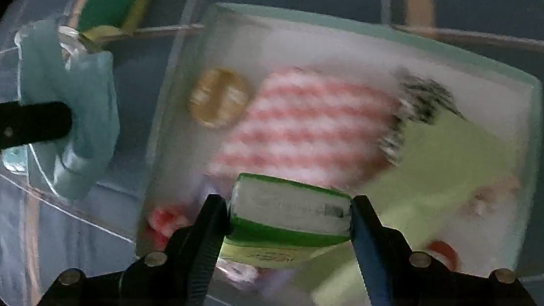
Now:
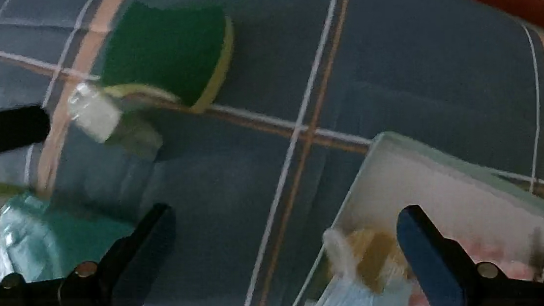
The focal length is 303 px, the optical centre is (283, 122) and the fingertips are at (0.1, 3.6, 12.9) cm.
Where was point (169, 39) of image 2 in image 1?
out of view
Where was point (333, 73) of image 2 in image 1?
out of view
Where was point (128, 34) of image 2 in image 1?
[90, 6]
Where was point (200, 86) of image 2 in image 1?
[125, 16]
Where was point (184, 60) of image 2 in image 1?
[116, 6]
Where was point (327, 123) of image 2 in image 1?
[199, 20]
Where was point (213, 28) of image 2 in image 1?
out of view
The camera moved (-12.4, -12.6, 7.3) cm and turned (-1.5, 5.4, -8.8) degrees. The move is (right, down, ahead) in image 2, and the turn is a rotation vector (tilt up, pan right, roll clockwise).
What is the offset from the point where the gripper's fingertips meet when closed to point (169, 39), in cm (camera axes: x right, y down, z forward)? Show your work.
In image 1: out of view, so can't triangulate
Estimated depth ≈ 19.6 cm
Right of the camera ≈ -7.9 cm
Down from the camera ≈ -5.8 cm
Offset = (right, down, depth) - fingertips = (-7.9, -5.8, 19.6) - (0.1, 3.6, 12.9) = (-8.0, -9.4, 6.7) cm
Is that point where the fingertips would close? no
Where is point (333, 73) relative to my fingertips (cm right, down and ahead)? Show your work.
In image 1: out of view, so can't triangulate
Estimated depth ≈ 21.5 cm
Right of the camera = (x - centre x) × depth / focal length = (333 - 283) × 21.5 / 303 = 3.5 cm
Down from the camera = (y - centre y) × depth / focal length = (73 - 122) × 21.5 / 303 = -3.5 cm
Offset = (right, down, depth) - fingertips = (3.5, -3.5, 21.5) - (0.1, 3.6, 12.9) = (3.4, -7.1, 8.6) cm
Is that point where the fingertips would close? no
